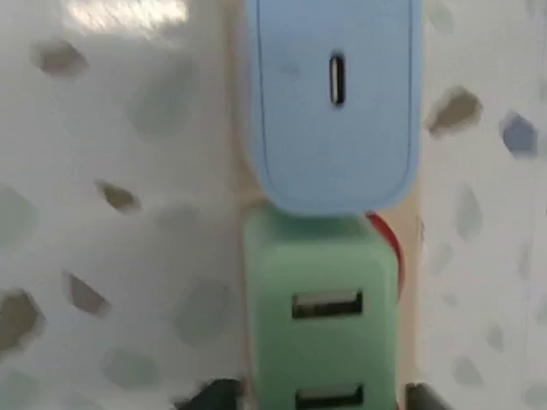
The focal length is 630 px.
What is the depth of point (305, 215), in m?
0.10
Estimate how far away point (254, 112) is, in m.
0.10
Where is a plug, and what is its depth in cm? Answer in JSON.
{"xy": [320, 273], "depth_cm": 10.4}
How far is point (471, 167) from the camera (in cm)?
20.1
